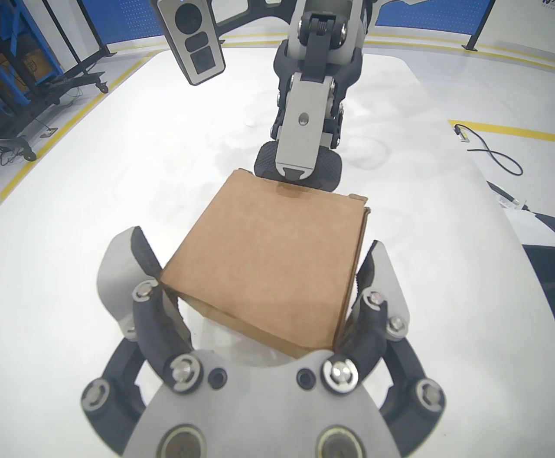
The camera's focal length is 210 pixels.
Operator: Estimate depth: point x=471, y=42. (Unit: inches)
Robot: 80 in.
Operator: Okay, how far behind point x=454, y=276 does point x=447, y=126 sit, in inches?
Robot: 5 in.
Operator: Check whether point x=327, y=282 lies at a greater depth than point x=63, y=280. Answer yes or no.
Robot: No.
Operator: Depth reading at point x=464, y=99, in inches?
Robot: 57 in.
